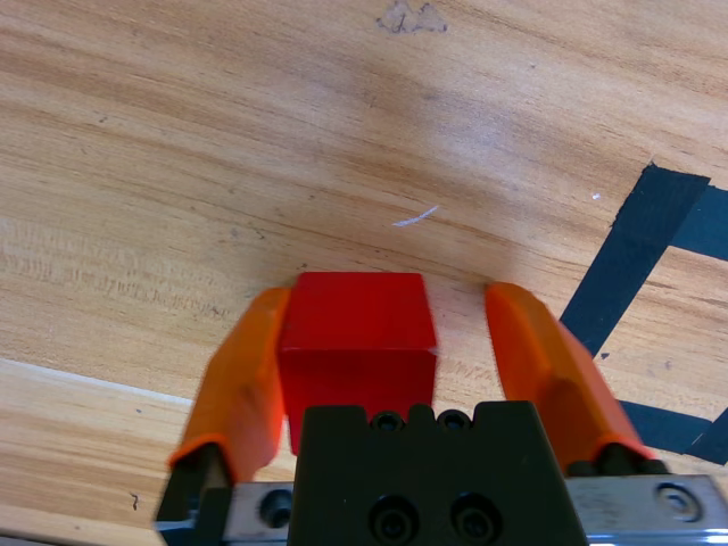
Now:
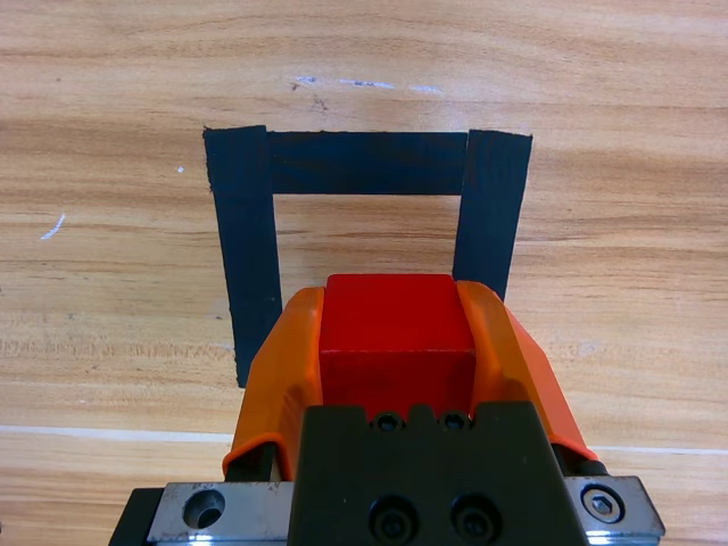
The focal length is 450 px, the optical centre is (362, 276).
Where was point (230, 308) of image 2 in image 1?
hidden
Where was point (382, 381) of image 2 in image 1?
moved
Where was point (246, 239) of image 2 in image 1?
[611, 280]
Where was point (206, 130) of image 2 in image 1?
[650, 165]
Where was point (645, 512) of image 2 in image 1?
on the gripper
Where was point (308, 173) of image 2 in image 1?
[717, 235]
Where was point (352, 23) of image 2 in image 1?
out of view
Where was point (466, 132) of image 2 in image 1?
out of view
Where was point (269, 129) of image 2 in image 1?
[711, 183]
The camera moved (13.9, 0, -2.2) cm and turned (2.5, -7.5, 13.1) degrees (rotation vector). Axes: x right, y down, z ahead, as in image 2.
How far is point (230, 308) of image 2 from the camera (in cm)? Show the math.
Match in image 1: hidden, so can't triangulate
Depth by eye ≈ 16.9 cm
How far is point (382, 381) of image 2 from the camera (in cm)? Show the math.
Match in image 1: it moved, so can't triangulate
Depth by eye ≈ 11.3 cm
